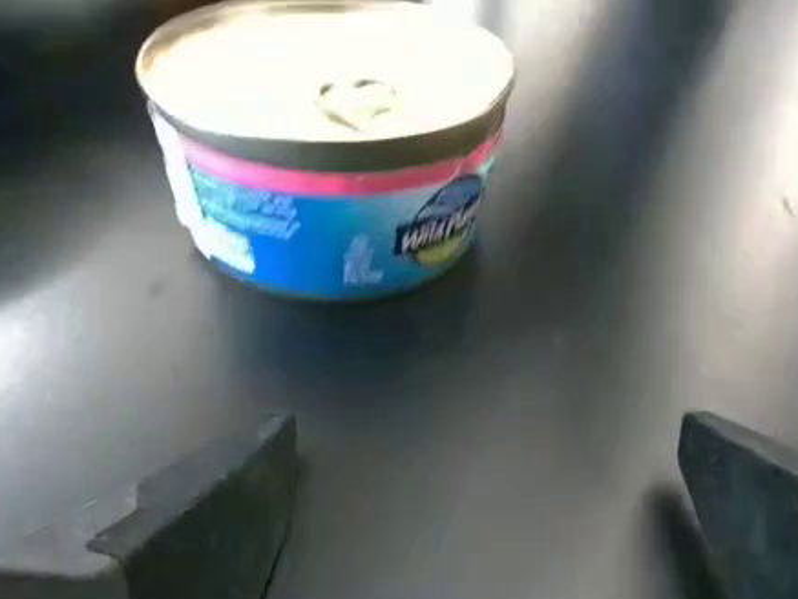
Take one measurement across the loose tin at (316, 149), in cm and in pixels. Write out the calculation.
True size ≈ 7.1 cm
Edges: (161, 149), (495, 149)
Apparent size = 495 - 161 = 334 px
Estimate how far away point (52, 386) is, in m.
0.120
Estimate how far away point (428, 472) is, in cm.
11.5
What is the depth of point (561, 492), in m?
0.114
